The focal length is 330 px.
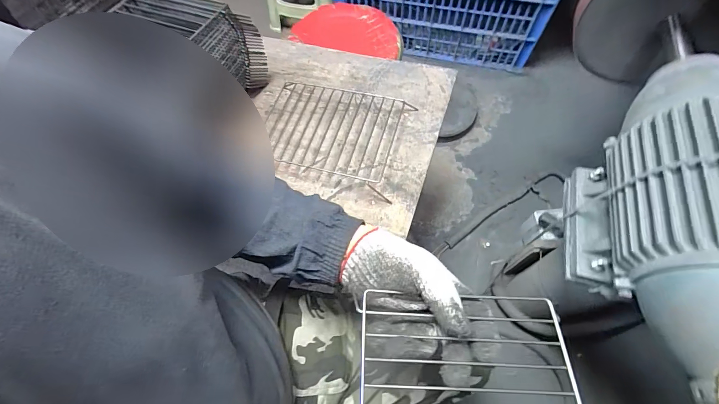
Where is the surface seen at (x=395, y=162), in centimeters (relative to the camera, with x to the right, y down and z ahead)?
(6.6, -7.1, 60.0)

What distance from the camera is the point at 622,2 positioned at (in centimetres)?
58.7

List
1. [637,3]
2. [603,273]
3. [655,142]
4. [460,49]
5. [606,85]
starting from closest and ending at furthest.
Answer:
[655,142], [603,273], [637,3], [606,85], [460,49]

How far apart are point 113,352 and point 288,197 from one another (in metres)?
0.228

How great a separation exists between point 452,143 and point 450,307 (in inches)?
39.49

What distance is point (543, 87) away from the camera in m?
1.360

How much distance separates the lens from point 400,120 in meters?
0.642

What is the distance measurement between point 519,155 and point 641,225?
822mm

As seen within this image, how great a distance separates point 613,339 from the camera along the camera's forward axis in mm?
797

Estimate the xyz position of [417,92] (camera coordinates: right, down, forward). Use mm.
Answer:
(119, -225, 681)

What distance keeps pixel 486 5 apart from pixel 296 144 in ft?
3.429

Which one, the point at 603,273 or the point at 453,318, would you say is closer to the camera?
the point at 453,318

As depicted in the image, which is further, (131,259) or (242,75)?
(242,75)

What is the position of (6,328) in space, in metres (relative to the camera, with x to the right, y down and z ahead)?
(-0.179, 0.064, 0.168)

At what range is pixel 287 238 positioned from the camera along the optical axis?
384mm

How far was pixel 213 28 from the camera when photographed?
576 mm

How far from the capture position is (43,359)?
0.179 m

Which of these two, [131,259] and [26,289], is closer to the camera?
[26,289]

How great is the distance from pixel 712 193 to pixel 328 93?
0.588 m

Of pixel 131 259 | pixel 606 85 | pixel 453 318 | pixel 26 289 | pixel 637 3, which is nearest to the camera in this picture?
pixel 26 289

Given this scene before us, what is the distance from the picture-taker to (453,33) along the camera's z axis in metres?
1.345

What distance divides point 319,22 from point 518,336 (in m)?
1.083

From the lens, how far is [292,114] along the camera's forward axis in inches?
26.34
